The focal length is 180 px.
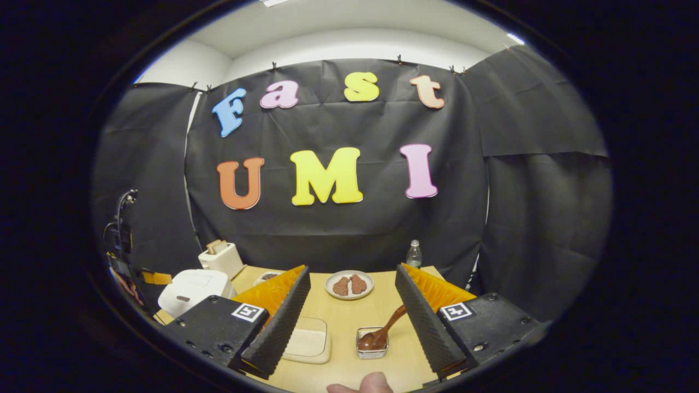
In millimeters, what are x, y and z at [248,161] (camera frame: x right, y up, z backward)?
(-568, 245, -838)

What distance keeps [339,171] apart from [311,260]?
549mm

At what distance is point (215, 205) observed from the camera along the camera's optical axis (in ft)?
2.706

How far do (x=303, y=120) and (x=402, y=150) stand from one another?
565 millimetres

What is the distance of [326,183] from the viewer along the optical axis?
879 mm

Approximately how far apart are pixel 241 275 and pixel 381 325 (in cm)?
71.0

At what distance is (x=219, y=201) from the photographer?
82.7 centimetres

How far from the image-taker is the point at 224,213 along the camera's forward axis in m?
0.836

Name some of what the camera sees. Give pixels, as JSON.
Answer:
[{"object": "spoon", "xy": [381, 334]}, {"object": "cooker", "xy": [191, 289]}]

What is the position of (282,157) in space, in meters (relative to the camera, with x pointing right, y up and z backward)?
(-0.365, 0.257, -0.859)

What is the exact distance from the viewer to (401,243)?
0.872 m

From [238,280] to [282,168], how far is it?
696 mm

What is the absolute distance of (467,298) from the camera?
0.239ft

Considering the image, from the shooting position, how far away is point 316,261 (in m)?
0.872

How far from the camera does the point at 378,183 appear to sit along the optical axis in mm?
868
